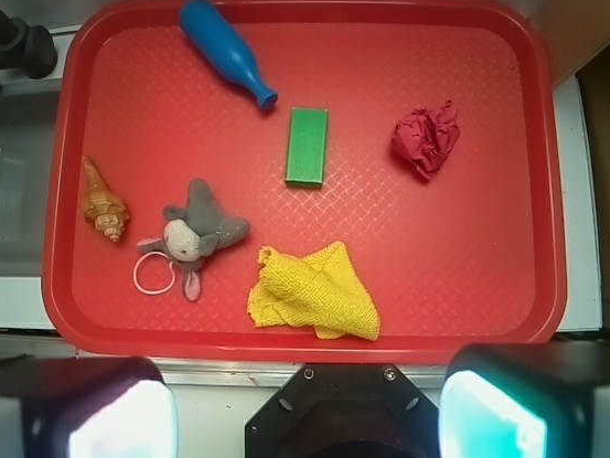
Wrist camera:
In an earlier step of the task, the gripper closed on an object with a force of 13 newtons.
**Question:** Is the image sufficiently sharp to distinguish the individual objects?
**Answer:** Yes, the objects are in reasonably clear focus.

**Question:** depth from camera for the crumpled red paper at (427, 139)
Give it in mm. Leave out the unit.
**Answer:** 278

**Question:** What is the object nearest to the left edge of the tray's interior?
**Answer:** A spiral seashell

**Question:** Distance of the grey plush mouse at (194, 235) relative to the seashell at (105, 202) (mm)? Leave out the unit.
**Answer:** 78

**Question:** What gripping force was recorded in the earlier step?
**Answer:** 13 newtons

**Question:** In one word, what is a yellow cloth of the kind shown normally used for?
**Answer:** Cleaning

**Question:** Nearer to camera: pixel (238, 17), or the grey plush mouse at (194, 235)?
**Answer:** grey plush mouse at (194, 235)

